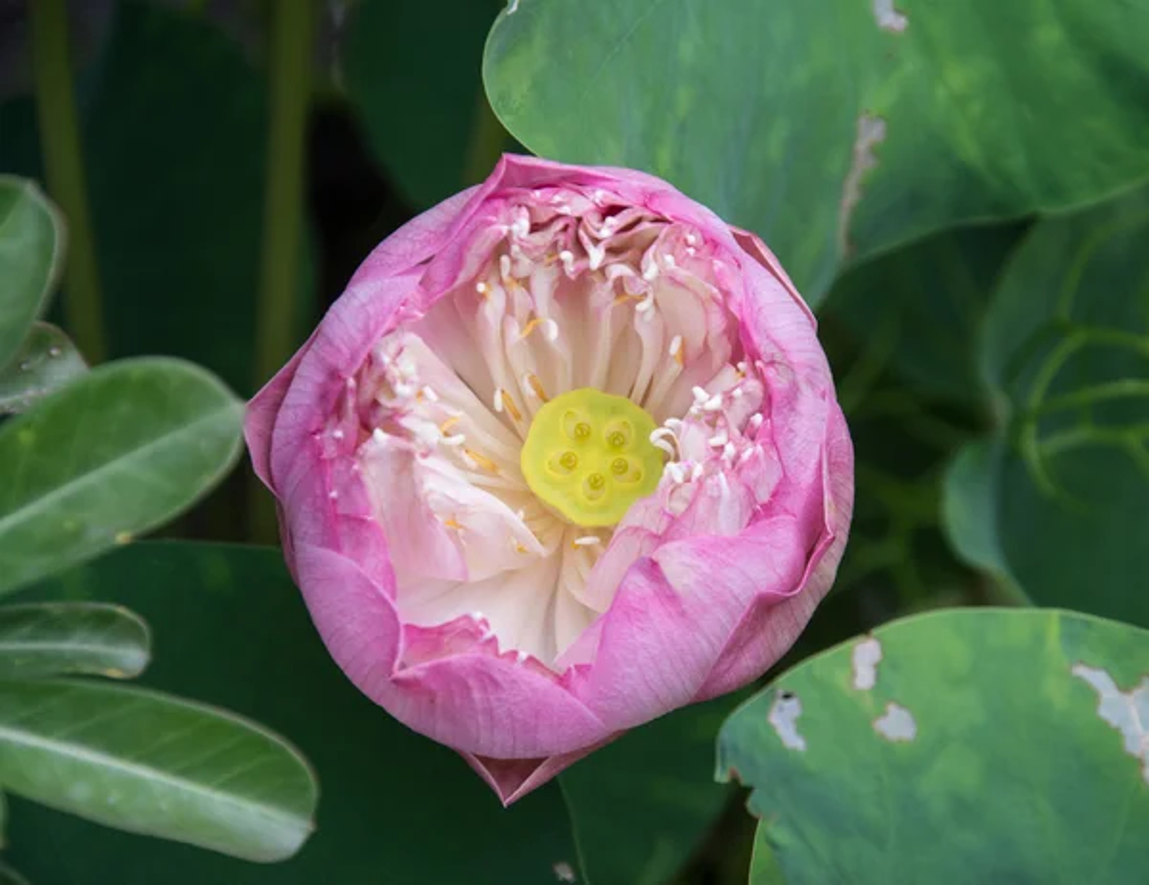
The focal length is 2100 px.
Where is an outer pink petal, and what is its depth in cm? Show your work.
Pixel: (437, 686)
Opposite edges: (299, 583), (571, 751)
Apparent span = √((571 - 299)² + (751 - 583)²) = 320 px
Physical span ≈ 4.9 cm
Distance from the camera = focal length × physical span / apparent span = 2100 × 4.9 / 320 = 32.2 cm
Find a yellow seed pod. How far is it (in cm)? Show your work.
Pixel: (590, 456)
Opposite edges: (523, 443), (661, 474)
Apparent span = √((661 - 523)² + (474 - 443)²) = 141 px
Physical span ≈ 2.5 cm
Distance from the camera = focal length × physical span / apparent span = 2100 × 2.5 / 141 = 37.2 cm
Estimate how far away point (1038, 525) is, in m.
0.51
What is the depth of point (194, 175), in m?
0.51
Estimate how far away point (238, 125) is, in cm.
51.3
